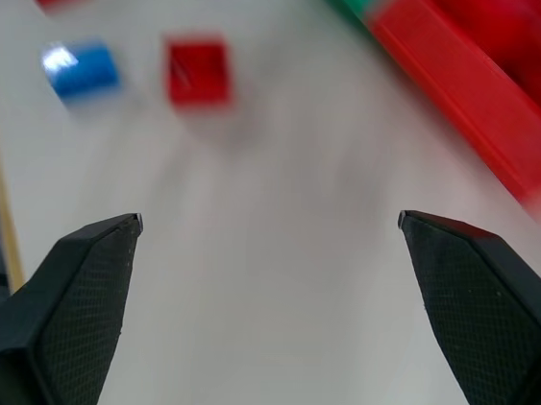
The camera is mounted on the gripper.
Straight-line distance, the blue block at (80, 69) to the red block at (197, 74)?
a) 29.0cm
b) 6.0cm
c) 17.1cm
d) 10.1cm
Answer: b
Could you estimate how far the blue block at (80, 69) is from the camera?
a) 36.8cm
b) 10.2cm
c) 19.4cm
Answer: c
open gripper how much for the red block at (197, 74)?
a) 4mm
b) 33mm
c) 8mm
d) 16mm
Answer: b
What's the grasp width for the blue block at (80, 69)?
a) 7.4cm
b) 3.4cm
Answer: b
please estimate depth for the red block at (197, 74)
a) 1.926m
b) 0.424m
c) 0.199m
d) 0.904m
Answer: c
